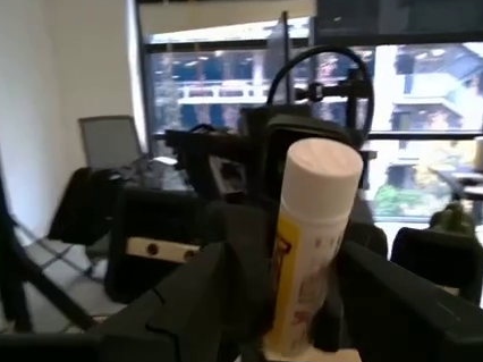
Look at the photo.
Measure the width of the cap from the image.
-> 18 millimeters.
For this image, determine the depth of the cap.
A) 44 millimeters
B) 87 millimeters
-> B) 87 millimeters
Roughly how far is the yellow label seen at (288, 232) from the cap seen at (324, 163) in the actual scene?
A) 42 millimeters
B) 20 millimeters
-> B) 20 millimeters
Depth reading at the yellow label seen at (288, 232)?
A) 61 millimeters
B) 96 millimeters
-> B) 96 millimeters
